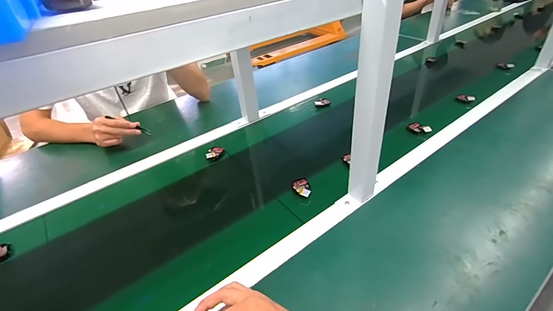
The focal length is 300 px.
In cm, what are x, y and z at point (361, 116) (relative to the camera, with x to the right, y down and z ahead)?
(14.5, -6.6, 50.0)

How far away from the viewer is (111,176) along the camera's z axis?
77.0cm

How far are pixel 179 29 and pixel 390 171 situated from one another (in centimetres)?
156.5

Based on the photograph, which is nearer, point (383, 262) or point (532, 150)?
point (383, 262)

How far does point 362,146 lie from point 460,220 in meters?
0.236

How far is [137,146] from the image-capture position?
955mm

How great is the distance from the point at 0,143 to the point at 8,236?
1.896 m

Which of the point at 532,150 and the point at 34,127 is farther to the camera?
the point at 34,127

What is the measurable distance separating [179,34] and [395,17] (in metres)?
0.288

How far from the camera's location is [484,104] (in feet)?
3.828

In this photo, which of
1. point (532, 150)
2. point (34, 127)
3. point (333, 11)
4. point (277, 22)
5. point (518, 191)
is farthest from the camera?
point (34, 127)

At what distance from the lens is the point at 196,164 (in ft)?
3.519

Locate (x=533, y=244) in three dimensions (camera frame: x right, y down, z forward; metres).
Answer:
(0.448, 0.155, 0.491)

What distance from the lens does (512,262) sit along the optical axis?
47.1 cm

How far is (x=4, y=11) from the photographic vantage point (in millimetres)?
197

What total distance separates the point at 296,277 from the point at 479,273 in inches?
11.64

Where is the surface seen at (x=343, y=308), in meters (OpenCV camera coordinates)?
(0.104, 0.238, 0.455)

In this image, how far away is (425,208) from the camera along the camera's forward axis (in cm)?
57.0

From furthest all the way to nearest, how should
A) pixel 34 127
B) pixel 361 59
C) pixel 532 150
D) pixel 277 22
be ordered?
pixel 34 127 → pixel 532 150 → pixel 361 59 → pixel 277 22

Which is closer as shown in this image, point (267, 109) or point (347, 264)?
point (347, 264)

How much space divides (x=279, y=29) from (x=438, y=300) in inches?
17.78

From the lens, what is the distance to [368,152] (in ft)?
1.744

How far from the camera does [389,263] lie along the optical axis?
50.6cm
